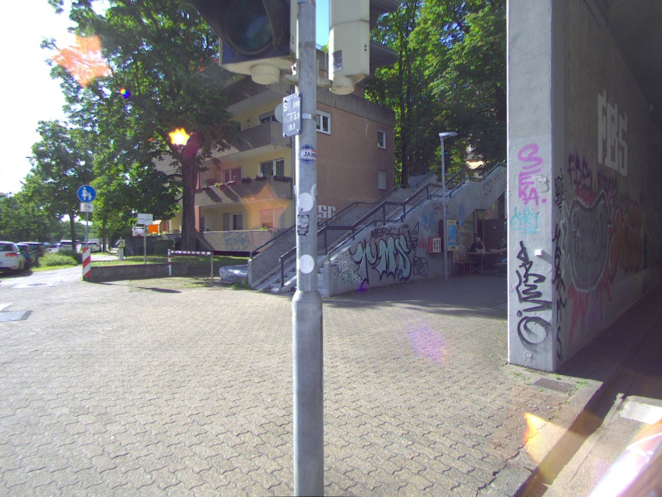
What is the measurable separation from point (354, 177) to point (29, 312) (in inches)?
798

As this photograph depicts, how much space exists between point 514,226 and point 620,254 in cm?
397

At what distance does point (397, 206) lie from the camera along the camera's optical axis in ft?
57.4

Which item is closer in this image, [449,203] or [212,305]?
[212,305]

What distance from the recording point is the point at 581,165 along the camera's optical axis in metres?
5.61

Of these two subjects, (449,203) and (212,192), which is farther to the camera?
(212,192)

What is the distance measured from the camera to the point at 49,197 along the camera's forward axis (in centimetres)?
2792

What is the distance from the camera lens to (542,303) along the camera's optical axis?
15.9 feet

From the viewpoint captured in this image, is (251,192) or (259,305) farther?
(251,192)

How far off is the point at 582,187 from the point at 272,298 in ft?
21.6

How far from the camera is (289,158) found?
2267 cm

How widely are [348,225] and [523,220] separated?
8.43 meters

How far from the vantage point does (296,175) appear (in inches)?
878

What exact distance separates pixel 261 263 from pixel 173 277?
468 centimetres

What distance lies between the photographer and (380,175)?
2829 cm

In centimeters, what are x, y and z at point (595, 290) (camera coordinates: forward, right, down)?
(617, 383, 59)

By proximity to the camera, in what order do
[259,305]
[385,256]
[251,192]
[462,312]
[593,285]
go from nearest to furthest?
[593,285] < [462,312] < [259,305] < [385,256] < [251,192]

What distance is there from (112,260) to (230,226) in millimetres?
9691

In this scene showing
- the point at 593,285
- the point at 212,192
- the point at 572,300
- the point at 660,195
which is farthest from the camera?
the point at 212,192

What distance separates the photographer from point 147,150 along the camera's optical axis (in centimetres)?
2274

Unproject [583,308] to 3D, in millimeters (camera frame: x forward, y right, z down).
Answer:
(5615, 3324, 760)

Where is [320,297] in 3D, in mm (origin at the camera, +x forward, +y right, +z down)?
(9988, -281, 1134)

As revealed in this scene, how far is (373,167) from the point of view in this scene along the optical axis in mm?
27543
